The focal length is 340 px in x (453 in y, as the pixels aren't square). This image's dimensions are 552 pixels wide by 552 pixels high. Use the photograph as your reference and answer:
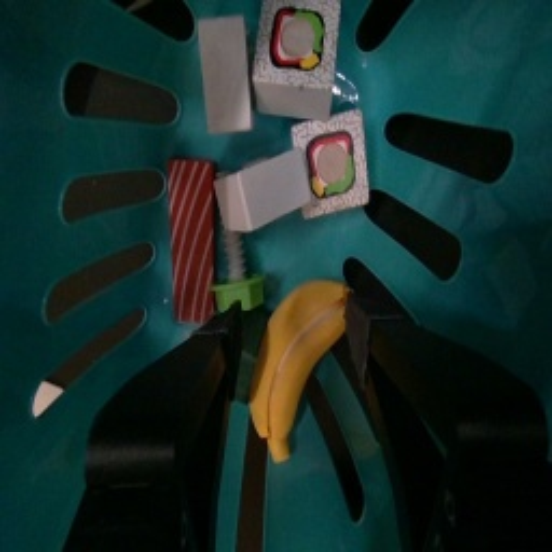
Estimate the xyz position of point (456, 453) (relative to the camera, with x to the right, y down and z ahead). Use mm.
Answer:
(38, 28, 71)

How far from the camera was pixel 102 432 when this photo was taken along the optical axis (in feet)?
0.235

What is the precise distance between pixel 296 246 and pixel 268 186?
49mm

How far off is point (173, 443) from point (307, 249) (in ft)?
0.501

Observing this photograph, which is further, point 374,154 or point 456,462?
point 374,154

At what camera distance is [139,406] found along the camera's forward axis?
77 mm

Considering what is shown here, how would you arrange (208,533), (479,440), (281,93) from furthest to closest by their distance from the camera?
(281,93) > (208,533) > (479,440)

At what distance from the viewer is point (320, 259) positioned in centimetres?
21.3

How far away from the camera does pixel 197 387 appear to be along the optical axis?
0.279ft

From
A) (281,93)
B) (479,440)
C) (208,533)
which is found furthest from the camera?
(281,93)

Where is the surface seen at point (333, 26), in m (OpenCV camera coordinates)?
(0.028, -0.090, 0.161)

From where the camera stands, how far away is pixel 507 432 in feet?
0.231

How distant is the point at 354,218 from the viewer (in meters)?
0.205

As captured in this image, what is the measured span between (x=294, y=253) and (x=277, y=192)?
0.152ft

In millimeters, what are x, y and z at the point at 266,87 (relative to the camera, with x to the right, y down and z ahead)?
(-5, -71, 169)

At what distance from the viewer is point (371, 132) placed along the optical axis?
7.51 inches

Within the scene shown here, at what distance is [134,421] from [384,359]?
0.073 meters

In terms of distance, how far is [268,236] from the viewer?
0.212 meters

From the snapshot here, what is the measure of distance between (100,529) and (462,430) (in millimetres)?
75

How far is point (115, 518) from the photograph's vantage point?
67 millimetres

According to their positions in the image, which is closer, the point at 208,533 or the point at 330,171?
the point at 208,533

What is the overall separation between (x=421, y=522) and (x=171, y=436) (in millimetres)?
75

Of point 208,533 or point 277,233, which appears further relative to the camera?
point 277,233
